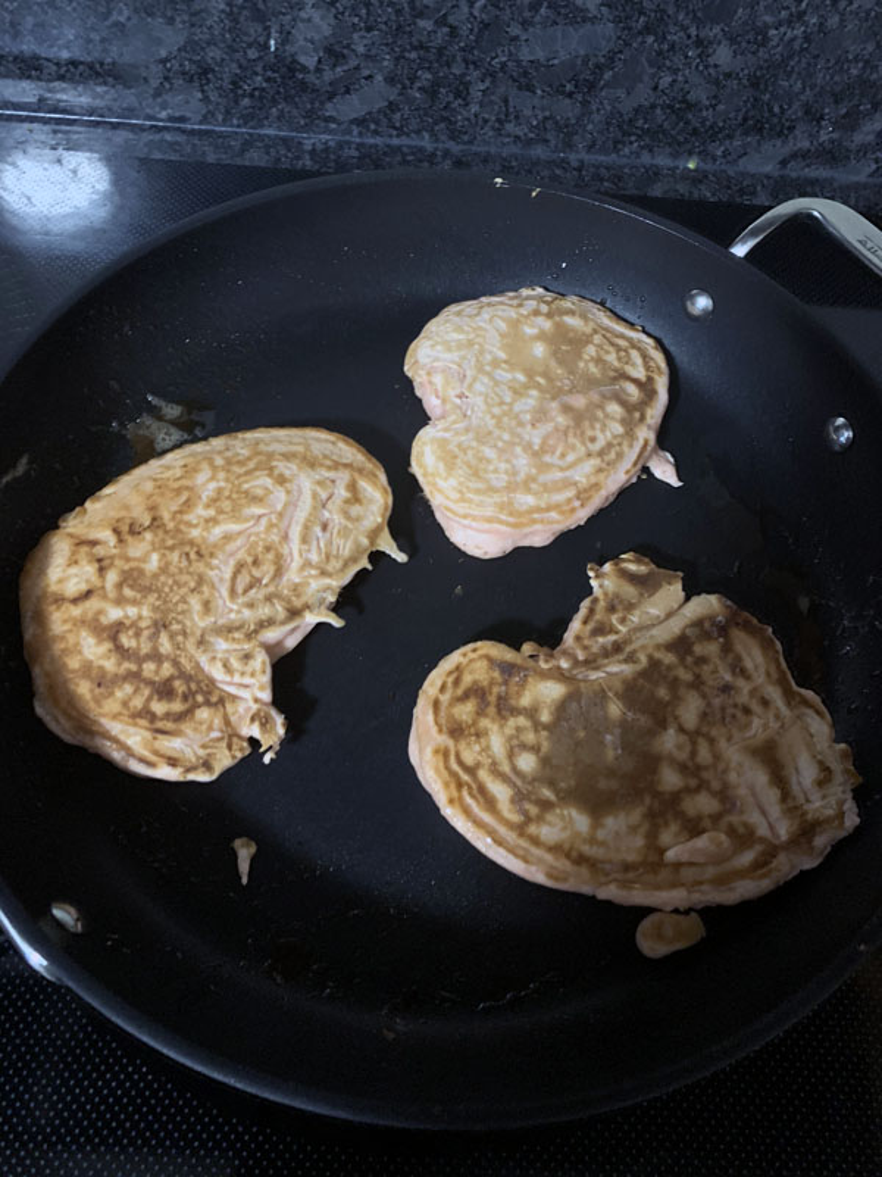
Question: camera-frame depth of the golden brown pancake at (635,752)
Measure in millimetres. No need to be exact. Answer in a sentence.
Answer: It's about 419 mm away.

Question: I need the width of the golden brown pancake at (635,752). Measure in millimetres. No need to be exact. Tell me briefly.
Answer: 140 mm wide.

